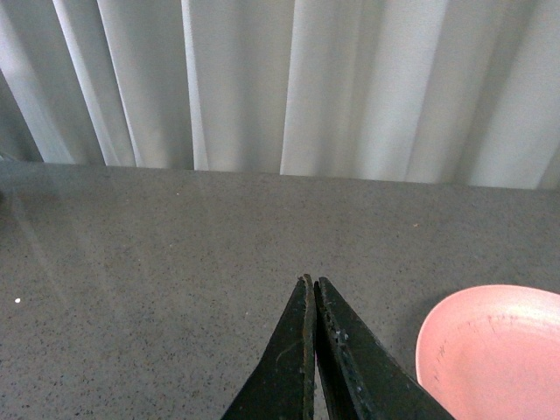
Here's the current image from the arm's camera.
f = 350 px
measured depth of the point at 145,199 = 56.1 centimeters.
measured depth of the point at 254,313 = 36.4 centimeters.
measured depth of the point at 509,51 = 47.2 centimeters.
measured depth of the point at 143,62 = 52.0 centimeters.
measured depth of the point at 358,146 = 58.0 centimeters.
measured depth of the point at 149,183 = 60.7 centimeters.
